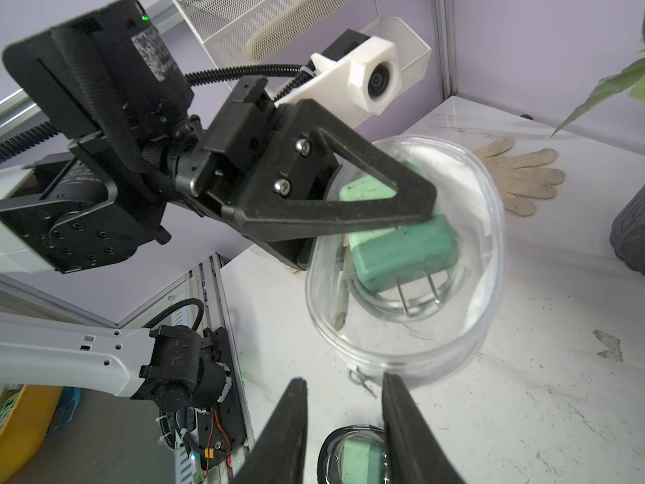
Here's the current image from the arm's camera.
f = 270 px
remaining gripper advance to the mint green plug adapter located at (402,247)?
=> 3.1 centimeters
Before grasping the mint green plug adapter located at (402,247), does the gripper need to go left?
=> No
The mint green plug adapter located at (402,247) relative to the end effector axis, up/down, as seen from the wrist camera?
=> 3.7 centimeters up
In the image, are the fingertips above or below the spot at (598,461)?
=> Above
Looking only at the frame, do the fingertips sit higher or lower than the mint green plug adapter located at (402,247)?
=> Lower
